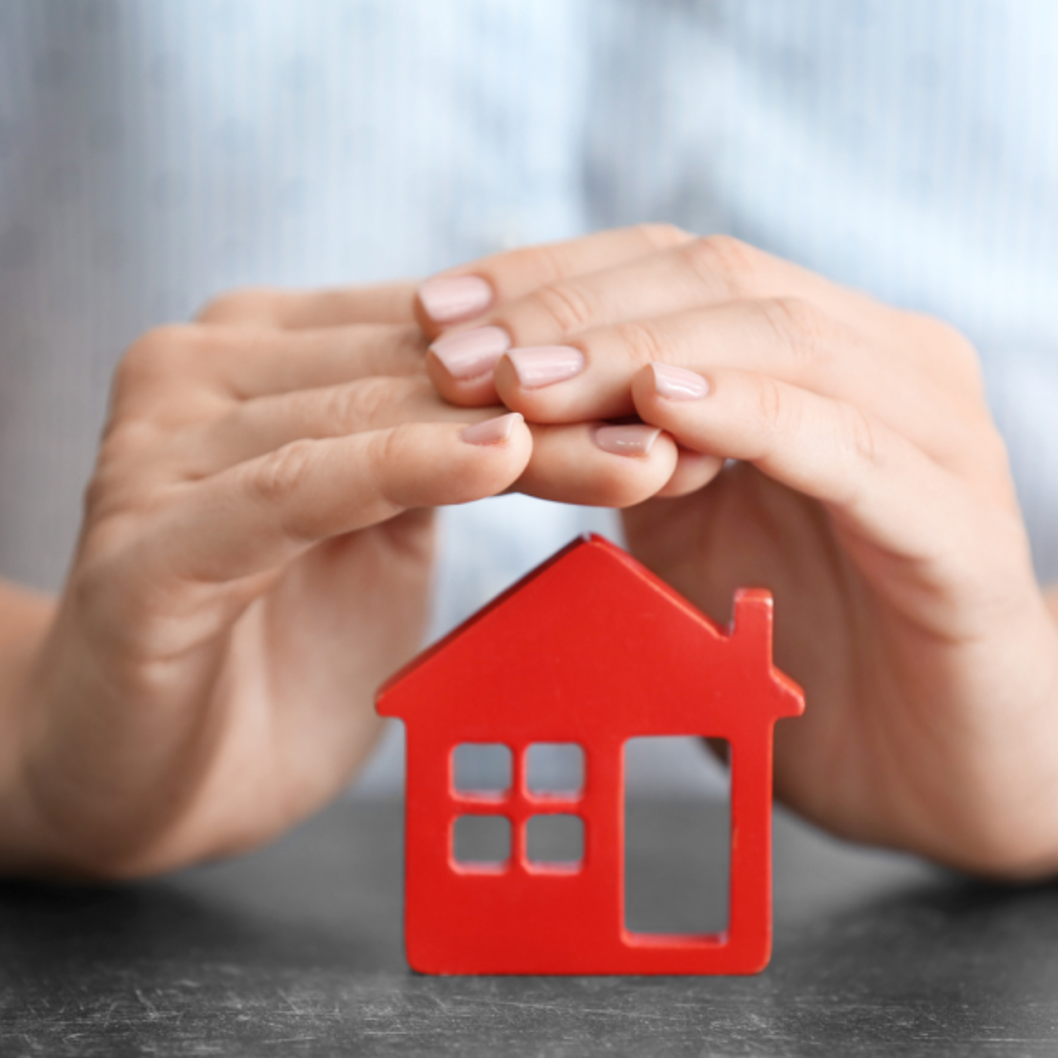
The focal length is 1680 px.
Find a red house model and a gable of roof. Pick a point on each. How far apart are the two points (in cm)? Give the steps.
Red house model: at (587, 699), depth ≈ 24.4 cm
Gable of roof: at (594, 658), depth ≈ 24.3 cm
Difference in the image plane ≈ 0.6 cm
Depth difference = 24.4 − 24.3 = 0.1 cm
Distance = √(difference in the image plane² + depth difference²) = √(0.6² + 0.1²) = 0.6 cm
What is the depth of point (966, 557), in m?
0.25
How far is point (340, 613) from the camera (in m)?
0.31
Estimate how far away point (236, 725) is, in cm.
29.3
